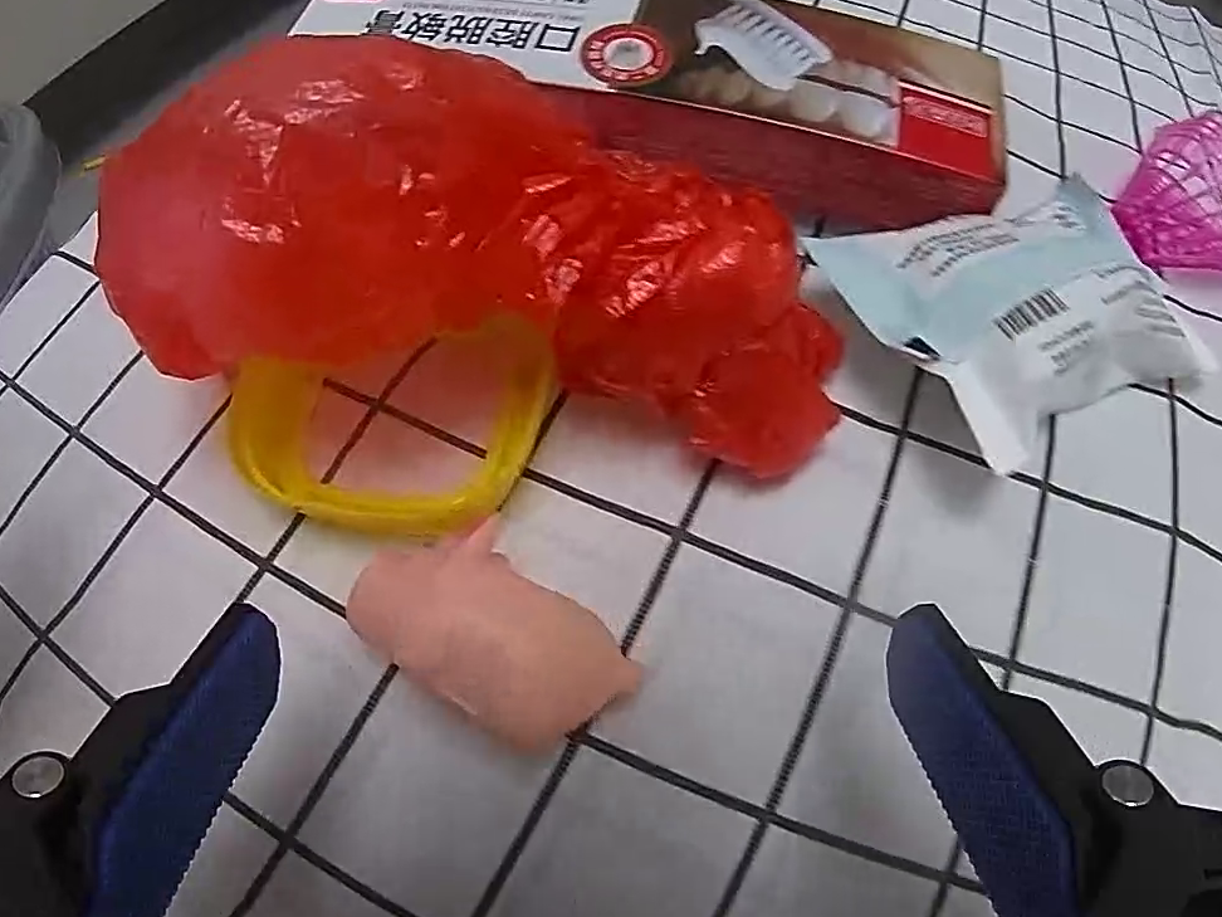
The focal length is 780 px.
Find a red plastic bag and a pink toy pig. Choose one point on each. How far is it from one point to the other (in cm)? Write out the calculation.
Red plastic bag: pixel (335, 199), depth ≈ 10.6 cm
Pink toy pig: pixel (495, 642), depth ≈ 12.0 cm
Gap across the image ≈ 7.1 cm
Depth gap = 12.0 - 10.6 = 1.4 cm
Distance = √(gap across the image² + depth gap²) = √(7.1² + 1.4²) = 7.2 cm
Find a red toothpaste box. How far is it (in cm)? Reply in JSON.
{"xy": [859, 120], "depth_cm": 17.6}
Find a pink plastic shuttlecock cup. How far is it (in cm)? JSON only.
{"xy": [1201, 205], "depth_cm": 18.1}
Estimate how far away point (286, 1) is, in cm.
130.0
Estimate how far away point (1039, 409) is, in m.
0.147
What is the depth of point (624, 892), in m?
0.120
